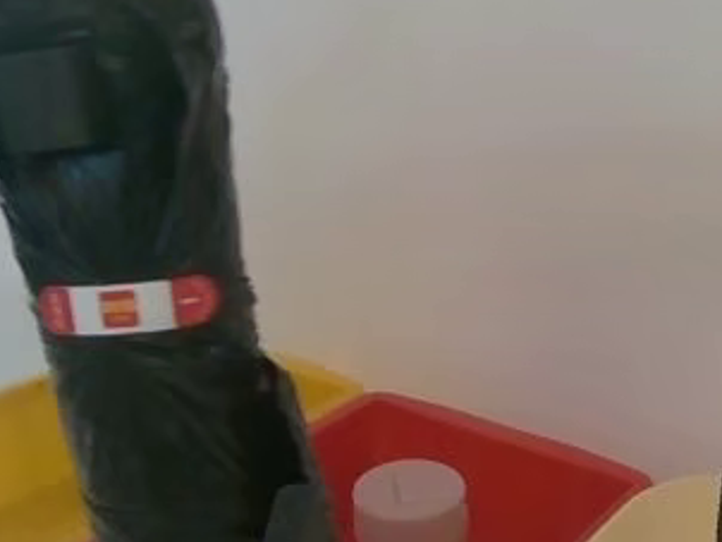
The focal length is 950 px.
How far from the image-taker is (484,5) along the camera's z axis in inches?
20.54

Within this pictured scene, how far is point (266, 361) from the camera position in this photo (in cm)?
21.4

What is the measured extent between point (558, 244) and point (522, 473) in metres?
0.133

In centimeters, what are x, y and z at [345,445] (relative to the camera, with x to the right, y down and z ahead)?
(-0.7, 9.6, 51.9)

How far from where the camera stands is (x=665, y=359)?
1.629 feet

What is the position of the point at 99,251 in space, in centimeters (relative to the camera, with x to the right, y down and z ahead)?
(-5.2, -0.4, 19.7)

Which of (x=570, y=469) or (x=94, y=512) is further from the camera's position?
(x=570, y=469)

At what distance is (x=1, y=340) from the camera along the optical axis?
0.832 metres

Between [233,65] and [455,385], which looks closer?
[455,385]

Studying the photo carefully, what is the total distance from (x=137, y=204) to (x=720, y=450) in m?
0.393

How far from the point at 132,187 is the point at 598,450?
16.19 inches

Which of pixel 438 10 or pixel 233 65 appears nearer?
pixel 438 10

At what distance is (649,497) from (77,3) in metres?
0.327

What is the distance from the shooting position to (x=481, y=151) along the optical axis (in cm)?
54.6

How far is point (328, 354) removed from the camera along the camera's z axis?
67.4 centimetres

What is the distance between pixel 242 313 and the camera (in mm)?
211

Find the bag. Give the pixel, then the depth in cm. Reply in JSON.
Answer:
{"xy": [132, 321], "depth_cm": 19.9}

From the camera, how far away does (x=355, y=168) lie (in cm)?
61.4
